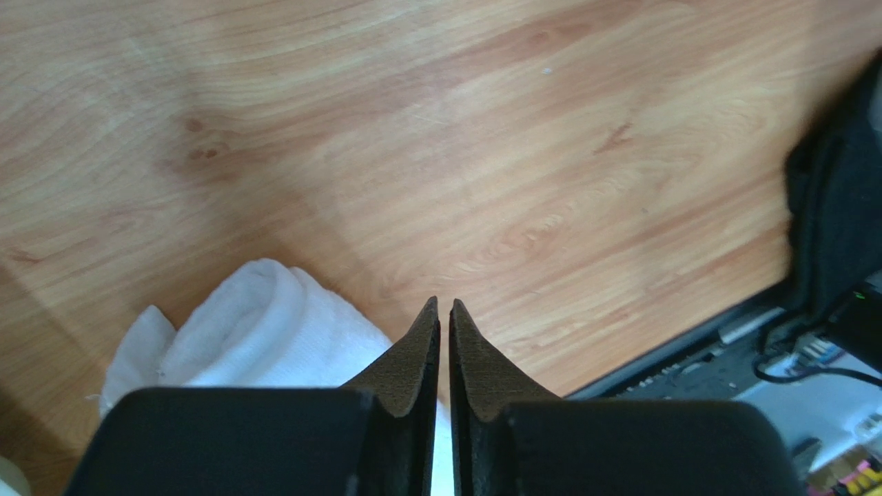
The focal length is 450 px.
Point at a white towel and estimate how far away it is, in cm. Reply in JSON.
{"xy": [273, 335], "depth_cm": 14.9}
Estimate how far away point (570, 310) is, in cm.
29.7
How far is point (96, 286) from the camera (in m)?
0.175
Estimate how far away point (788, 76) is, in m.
0.259
